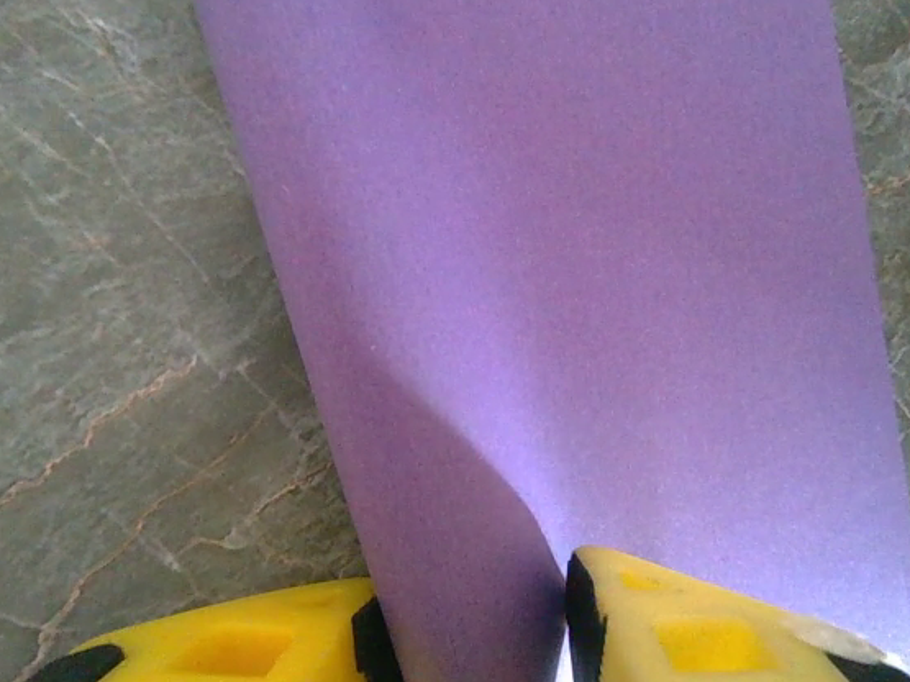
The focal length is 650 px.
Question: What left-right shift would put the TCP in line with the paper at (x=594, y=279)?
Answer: right: 1.8 centimetres

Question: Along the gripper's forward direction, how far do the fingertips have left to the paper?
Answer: roughly 1.8 centimetres

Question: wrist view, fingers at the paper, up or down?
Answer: up

